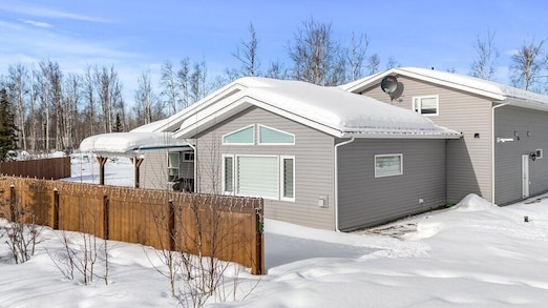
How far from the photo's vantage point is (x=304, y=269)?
249 inches

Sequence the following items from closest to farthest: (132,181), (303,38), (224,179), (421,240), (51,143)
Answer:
(421,240) → (224,179) → (132,181) → (303,38) → (51,143)

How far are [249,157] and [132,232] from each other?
4662 millimetres

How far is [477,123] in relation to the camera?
15.0 m

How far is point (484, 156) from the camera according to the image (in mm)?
14923

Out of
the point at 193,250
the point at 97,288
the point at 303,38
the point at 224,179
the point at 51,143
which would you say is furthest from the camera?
the point at 51,143

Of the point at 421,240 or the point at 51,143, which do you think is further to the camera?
the point at 51,143

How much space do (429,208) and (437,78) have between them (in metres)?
5.06

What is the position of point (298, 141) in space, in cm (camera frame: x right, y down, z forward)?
(67, -34, 1108)

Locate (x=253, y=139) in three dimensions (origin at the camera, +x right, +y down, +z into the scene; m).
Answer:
(-0.60, -0.44, 12.05)

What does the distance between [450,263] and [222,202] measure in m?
4.05

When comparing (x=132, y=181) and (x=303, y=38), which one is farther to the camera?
(x=303, y=38)

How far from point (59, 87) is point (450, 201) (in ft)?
152

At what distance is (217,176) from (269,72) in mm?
29035

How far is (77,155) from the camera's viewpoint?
43397 millimetres

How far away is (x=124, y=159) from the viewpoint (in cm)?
4433

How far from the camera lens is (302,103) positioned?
11115mm

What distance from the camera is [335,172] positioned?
34.1ft

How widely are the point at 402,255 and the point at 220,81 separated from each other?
39034mm

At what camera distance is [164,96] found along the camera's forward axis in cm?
4718

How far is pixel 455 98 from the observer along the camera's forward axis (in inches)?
610

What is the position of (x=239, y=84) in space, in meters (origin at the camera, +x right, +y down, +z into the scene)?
(-1.27, -2.59, 15.19)

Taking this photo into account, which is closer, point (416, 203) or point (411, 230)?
point (411, 230)
